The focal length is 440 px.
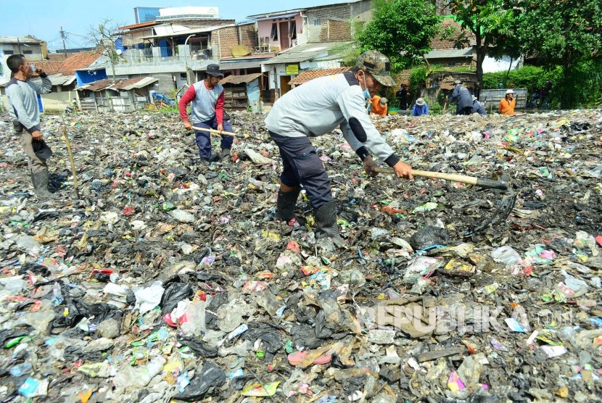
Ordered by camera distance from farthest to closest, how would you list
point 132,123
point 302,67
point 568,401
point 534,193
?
point 302,67 → point 132,123 → point 534,193 → point 568,401

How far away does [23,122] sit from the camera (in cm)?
537

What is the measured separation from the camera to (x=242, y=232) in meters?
4.36

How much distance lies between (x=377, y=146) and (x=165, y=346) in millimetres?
2102

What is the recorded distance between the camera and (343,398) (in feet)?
7.62

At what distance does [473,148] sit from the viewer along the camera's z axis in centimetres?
725

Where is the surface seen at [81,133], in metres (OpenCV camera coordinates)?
(-5.97, -1.86, 11.85)

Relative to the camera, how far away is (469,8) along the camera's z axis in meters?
16.4

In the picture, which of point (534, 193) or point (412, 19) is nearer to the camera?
point (534, 193)

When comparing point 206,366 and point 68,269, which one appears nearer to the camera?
point 206,366

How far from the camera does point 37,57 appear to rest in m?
45.0

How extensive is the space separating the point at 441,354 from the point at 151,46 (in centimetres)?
3906

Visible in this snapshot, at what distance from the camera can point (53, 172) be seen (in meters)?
7.19

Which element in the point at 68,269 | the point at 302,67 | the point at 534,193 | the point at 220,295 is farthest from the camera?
the point at 302,67

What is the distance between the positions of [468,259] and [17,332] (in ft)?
10.5

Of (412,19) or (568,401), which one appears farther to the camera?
(412,19)

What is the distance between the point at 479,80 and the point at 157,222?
647 inches

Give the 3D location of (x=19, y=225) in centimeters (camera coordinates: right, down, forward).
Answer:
(-324, 28, 501)

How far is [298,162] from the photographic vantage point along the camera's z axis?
12.2 feet

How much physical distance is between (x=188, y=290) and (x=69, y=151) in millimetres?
3517

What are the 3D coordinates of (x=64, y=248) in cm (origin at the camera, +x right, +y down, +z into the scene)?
(-234, 46, 432)

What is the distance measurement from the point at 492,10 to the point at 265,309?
16549 mm

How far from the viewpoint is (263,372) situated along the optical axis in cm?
255
